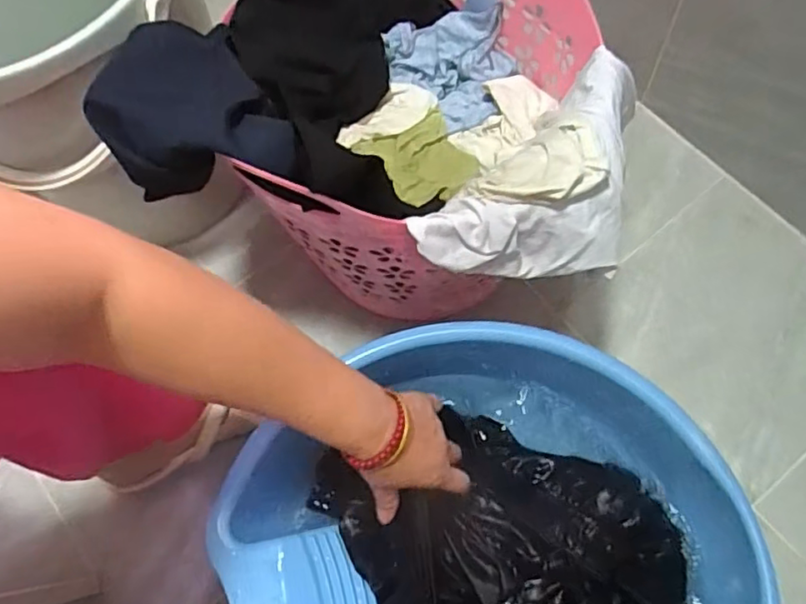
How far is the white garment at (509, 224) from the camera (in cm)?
51.7
